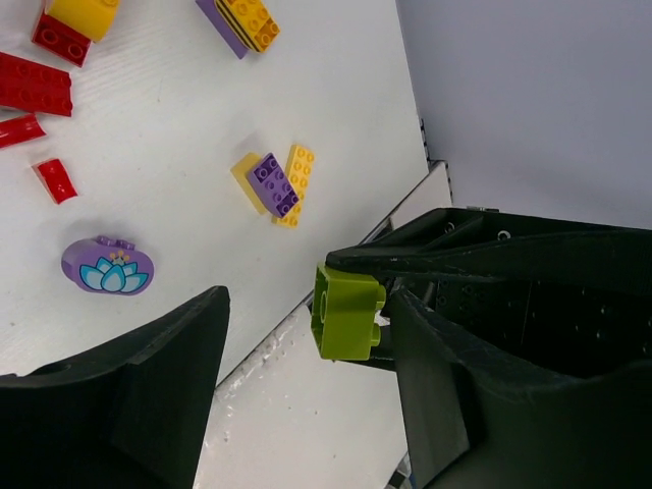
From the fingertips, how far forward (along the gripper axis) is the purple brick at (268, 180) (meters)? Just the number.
0.228
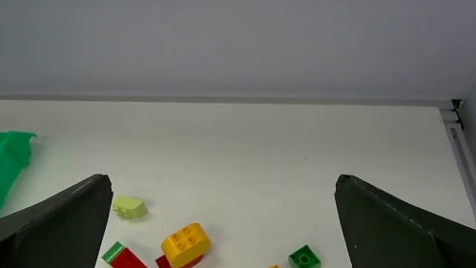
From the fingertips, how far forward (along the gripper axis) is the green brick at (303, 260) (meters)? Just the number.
0.122
